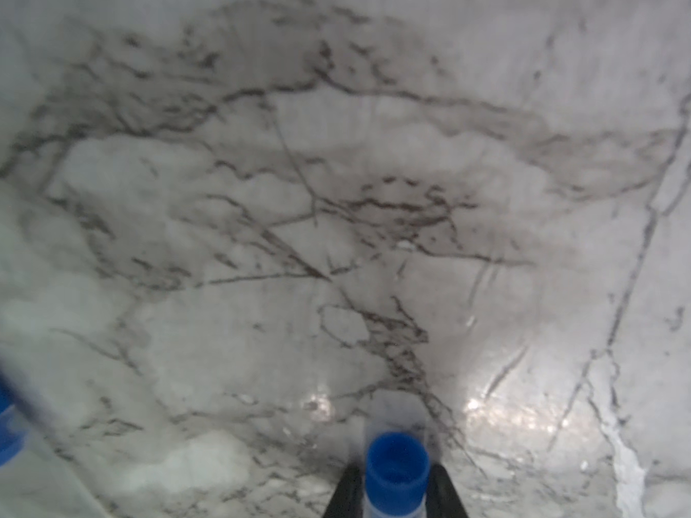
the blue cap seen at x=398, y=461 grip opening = 1.5 cm
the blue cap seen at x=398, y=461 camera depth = 8.8 cm
